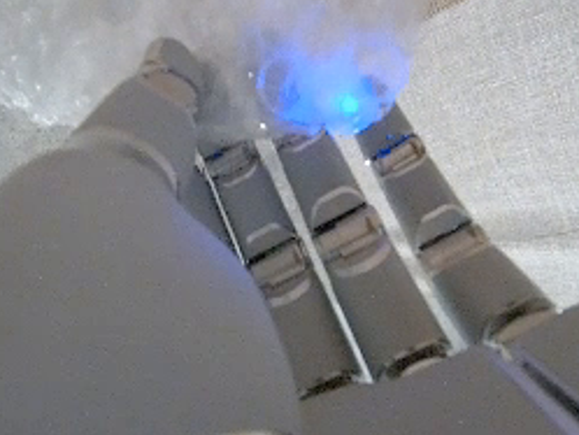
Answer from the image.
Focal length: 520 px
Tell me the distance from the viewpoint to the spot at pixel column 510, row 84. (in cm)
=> 64.7
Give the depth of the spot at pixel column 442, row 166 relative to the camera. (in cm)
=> 79.0
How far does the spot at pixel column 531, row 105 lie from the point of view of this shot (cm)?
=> 64.6
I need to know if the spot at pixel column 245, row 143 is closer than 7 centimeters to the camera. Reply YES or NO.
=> NO
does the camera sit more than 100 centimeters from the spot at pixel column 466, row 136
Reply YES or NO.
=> NO
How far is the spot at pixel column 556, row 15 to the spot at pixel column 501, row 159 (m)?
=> 0.189
